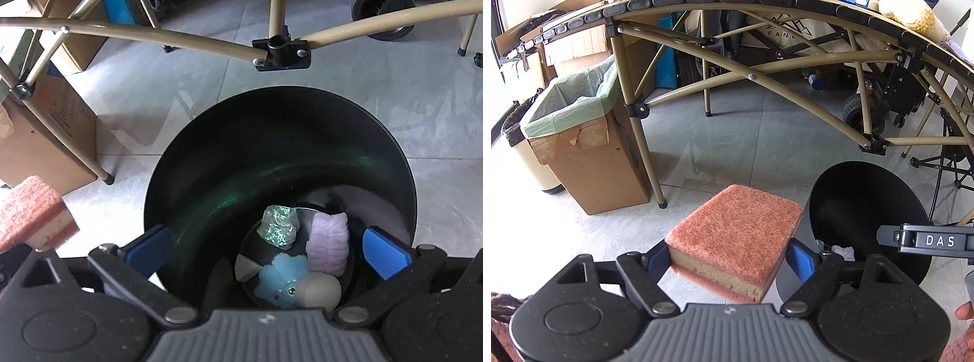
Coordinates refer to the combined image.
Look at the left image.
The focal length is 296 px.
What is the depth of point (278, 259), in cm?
43.4
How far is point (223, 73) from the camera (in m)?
0.700
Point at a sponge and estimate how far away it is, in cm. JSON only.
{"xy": [26, 218], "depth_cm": 14.3}
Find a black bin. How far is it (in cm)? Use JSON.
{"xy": [280, 150], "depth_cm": 35.3}
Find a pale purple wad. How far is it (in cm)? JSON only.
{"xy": [328, 243], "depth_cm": 39.3}
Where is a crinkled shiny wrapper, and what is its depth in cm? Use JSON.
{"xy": [278, 225], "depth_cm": 43.2}
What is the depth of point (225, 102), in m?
0.273
